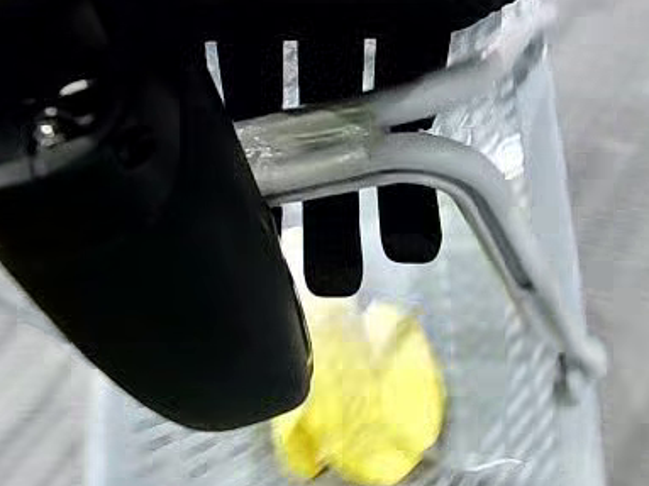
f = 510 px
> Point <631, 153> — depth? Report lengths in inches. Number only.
24.3
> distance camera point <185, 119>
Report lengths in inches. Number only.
2.3
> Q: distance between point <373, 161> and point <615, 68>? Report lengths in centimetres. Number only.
70.4
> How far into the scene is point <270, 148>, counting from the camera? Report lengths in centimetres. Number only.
9.1
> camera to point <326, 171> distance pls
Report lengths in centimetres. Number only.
9.1
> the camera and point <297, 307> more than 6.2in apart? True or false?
False
